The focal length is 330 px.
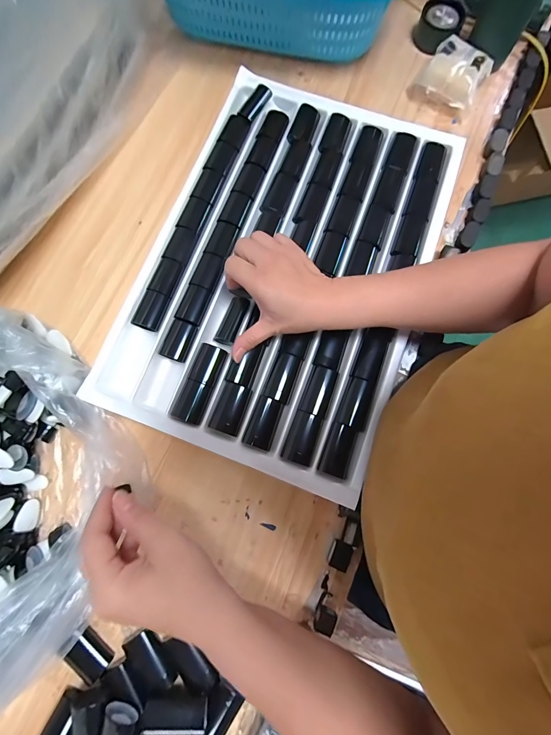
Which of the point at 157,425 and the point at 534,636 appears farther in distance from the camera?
the point at 157,425

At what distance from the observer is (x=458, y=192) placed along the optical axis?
1.522 feet

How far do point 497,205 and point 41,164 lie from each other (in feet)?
4.592

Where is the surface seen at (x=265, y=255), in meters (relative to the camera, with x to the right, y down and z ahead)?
(-0.011, -0.120, 0.355)

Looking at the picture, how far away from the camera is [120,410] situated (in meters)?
0.374

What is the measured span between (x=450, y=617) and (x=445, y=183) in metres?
0.498

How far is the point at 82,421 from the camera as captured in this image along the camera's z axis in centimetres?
36.1

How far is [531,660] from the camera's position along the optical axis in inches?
5.41

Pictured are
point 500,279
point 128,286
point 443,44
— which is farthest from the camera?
point 443,44

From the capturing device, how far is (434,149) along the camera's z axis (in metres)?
0.459

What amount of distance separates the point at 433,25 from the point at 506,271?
0.450 meters

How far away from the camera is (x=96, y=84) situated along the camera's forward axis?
1.361 feet

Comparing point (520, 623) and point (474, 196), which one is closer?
point (520, 623)

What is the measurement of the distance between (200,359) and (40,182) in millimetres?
280

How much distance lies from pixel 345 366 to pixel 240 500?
7.86 inches

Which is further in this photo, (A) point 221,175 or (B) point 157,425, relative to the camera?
(A) point 221,175

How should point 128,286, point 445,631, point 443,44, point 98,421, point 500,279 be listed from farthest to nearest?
point 443,44 > point 128,286 > point 98,421 > point 500,279 > point 445,631

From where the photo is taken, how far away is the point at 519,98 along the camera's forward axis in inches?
18.49

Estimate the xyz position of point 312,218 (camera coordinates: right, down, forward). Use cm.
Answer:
(4.9, -19.6, 43.6)

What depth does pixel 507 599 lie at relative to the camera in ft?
0.486

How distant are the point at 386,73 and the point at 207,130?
28.7cm

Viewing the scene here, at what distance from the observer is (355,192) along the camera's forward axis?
1.474 ft

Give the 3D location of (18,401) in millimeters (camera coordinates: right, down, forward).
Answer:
(-265, 35, 338)
